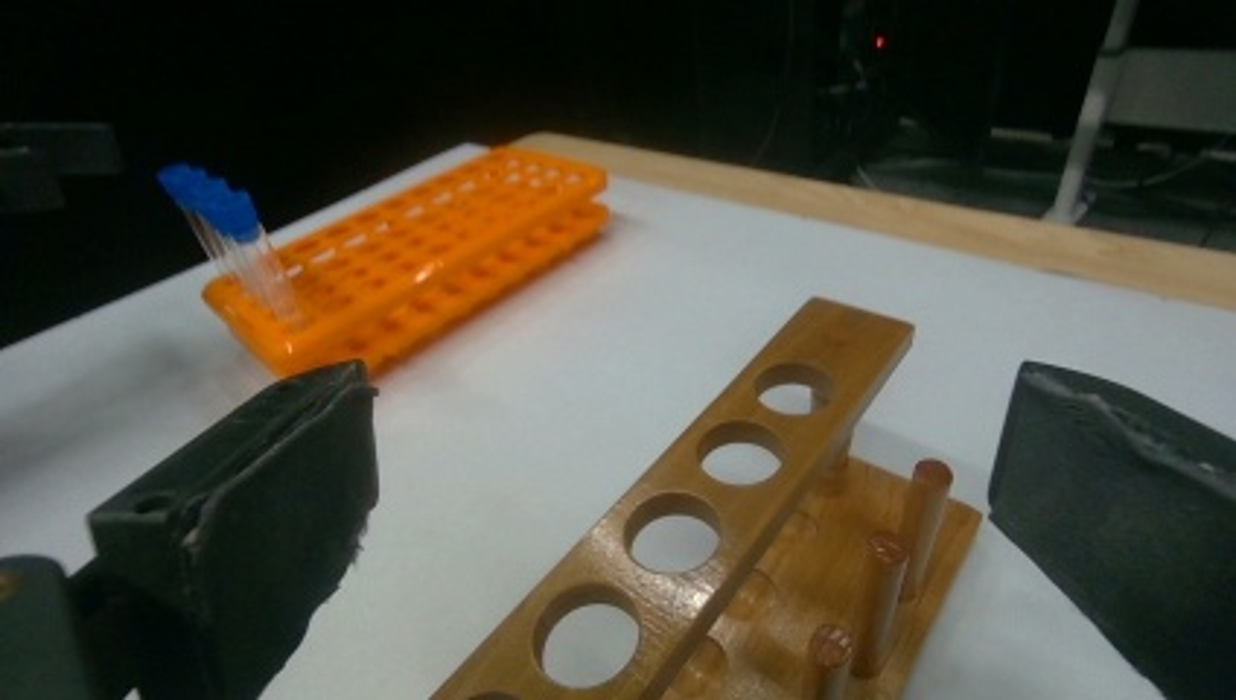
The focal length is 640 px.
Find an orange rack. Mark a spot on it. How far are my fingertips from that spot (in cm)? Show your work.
Where the fingertips would meet: pixel (666, 386), depth ~ 11.2 cm
Orange rack: pixel (424, 258), depth ~ 37.5 cm
Ahead = object depth - fingertip depth = 37.5 - 11.2 = 26.3 cm
Right of the fingertips ~ -12.3 cm
Down from the fingertips ~ -6.0 cm
Total distance = sqrt(ahead**2 + right**2 + down**2) = sqrt(26.3**2 + (-12.3)**2 + (-6.0)**2) = 29.6 cm
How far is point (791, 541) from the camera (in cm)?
22.3
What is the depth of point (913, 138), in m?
2.05
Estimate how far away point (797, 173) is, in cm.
163.9
